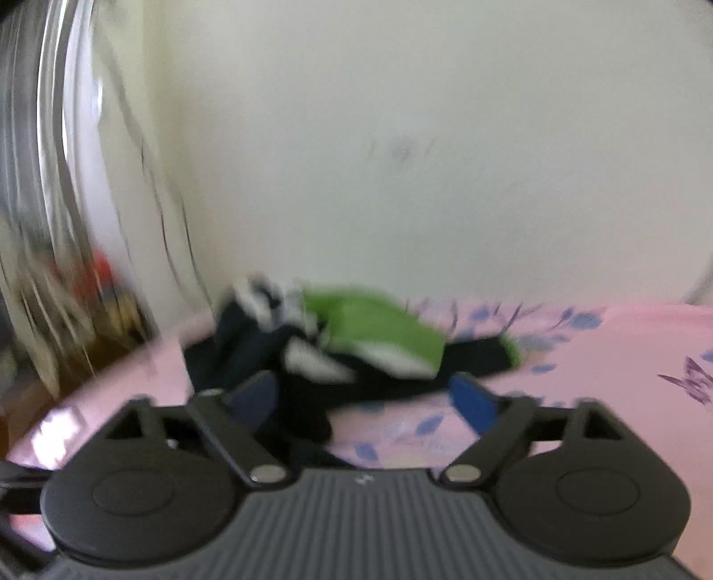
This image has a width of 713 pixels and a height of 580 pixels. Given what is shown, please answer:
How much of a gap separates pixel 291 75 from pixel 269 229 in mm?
261

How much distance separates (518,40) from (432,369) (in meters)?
0.36

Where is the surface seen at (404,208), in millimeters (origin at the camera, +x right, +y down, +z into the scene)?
(46, -118, 412)

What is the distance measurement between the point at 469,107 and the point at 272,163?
31.1cm

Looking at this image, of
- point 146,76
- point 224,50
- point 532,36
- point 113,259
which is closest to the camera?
point 532,36

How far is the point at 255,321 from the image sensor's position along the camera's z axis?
12.71 inches

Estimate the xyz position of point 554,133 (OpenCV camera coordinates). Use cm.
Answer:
(19.7, -17.8, 28.1)

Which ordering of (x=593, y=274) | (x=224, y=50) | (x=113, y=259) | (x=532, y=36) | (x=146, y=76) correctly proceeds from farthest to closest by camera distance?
(x=113, y=259)
(x=146, y=76)
(x=224, y=50)
(x=593, y=274)
(x=532, y=36)

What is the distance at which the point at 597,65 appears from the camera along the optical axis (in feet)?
0.71

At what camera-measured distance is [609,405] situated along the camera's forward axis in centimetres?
21.1

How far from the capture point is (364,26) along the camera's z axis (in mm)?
310

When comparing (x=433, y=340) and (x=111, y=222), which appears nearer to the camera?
(x=433, y=340)

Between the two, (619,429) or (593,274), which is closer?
(619,429)

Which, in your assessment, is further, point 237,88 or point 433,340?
point 237,88

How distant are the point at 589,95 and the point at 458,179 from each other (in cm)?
18.9

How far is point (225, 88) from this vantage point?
1.467ft

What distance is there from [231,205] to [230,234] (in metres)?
0.06

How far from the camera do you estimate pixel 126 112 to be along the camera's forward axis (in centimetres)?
49.3

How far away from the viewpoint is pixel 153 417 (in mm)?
70

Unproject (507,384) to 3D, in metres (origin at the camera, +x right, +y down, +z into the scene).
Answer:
(0.125, 0.074, 0.274)

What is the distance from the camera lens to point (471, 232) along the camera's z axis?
1.256 feet

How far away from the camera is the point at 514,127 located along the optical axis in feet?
0.98

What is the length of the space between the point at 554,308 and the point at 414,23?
0.38 m
